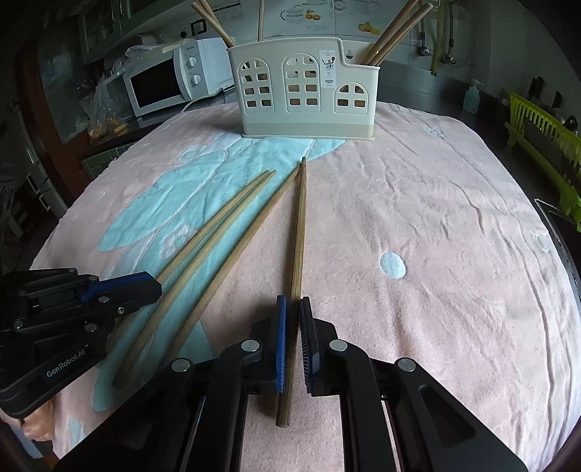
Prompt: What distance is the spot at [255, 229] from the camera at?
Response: around 17.5 centimetres

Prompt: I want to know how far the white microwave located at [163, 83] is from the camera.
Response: around 59.2 centimetres

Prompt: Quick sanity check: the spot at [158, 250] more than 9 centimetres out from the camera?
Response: yes

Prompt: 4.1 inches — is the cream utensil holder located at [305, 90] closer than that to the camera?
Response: no

